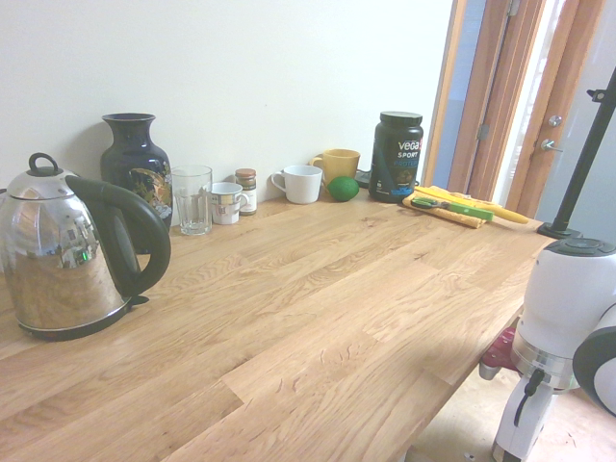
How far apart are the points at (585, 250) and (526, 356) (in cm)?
14.9
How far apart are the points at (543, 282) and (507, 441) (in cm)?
19.4
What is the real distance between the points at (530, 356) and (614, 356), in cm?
13.7
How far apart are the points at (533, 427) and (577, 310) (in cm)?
14.3
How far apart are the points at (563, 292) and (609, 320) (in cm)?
4.7
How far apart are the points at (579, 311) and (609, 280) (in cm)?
4.4
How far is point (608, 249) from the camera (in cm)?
40.5
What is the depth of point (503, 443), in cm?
45.1
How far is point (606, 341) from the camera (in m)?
0.34
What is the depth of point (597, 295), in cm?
40.4
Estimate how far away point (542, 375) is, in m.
0.45
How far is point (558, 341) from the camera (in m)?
0.44
